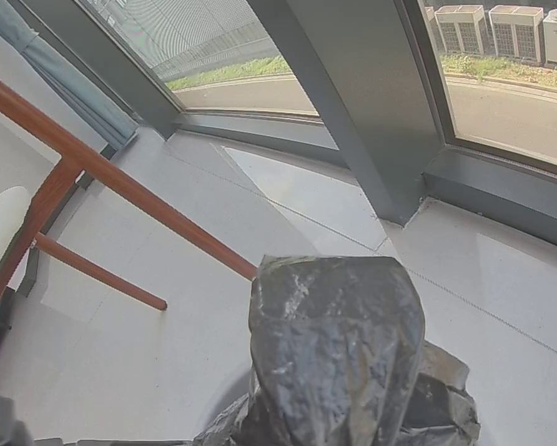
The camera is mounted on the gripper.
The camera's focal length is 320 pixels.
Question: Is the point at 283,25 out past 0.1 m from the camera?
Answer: Yes

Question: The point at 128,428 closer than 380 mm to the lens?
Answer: No

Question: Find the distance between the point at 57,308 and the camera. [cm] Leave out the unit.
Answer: 138.7

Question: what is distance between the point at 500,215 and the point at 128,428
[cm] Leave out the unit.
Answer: 84.2

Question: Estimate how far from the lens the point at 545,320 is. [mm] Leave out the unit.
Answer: 295

